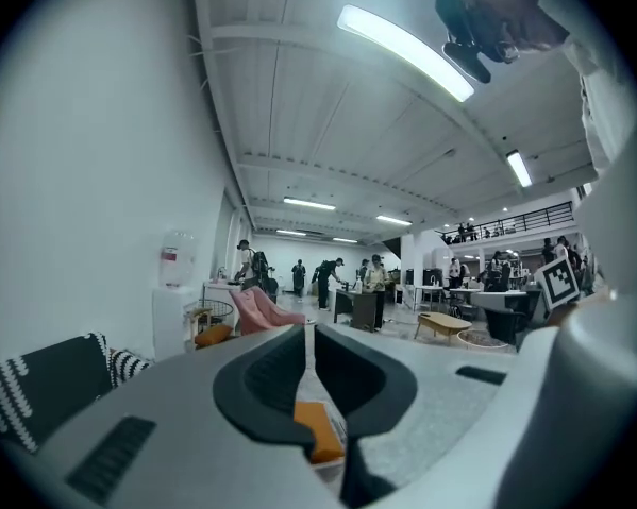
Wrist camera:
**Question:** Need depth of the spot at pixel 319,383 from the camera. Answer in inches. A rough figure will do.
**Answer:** Approx. 54 in

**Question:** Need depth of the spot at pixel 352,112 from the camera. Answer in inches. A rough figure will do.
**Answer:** Approx. 59 in

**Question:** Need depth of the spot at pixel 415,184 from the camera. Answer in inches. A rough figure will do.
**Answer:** Approx. 116 in

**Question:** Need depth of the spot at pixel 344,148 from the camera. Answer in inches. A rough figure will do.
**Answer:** Approx. 85 in

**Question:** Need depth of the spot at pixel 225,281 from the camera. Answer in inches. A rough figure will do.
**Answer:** Approx. 89 in

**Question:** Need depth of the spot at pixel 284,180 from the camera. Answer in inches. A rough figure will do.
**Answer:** Approx. 125 in

